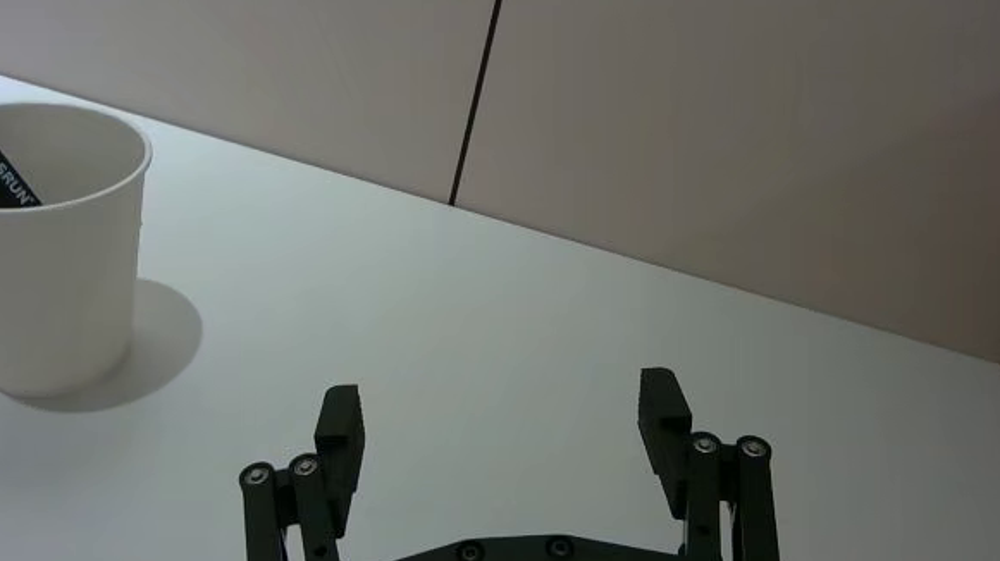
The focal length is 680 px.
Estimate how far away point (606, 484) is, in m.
0.345
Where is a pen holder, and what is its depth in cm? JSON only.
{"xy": [42, 248], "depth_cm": 25.1}
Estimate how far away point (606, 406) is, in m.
0.386
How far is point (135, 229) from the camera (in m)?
0.288
